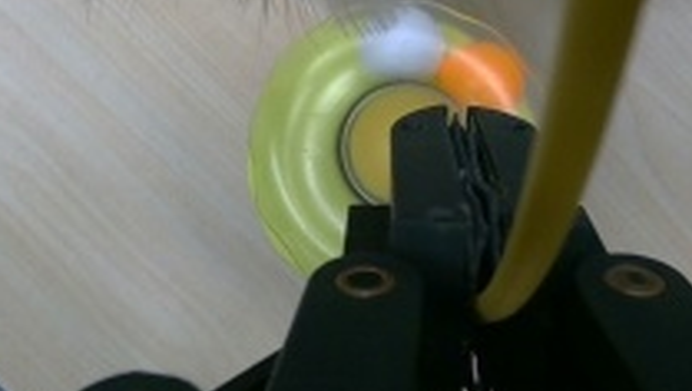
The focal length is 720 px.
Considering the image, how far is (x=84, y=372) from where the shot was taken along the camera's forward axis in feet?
0.971

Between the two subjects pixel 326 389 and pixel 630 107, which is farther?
pixel 630 107

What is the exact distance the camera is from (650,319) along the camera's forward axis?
0.067m

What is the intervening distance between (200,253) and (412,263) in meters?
0.217

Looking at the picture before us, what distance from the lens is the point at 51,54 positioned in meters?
0.280

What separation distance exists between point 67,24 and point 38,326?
11.8 cm

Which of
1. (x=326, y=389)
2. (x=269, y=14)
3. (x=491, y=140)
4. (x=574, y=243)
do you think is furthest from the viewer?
(x=269, y=14)

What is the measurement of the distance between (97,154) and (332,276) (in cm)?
23.0

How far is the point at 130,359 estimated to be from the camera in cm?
29.5

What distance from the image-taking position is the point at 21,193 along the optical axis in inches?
11.30

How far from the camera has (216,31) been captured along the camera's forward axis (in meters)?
0.279

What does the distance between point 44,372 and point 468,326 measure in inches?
10.04

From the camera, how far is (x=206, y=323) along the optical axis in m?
0.293

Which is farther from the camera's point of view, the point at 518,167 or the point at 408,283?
the point at 518,167

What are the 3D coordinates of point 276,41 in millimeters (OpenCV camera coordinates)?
(-27, -60, 280)

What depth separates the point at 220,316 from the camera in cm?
29.3

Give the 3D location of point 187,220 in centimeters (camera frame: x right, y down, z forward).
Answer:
(-6.1, 0.9, 28.8)

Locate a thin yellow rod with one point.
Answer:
(594,38)
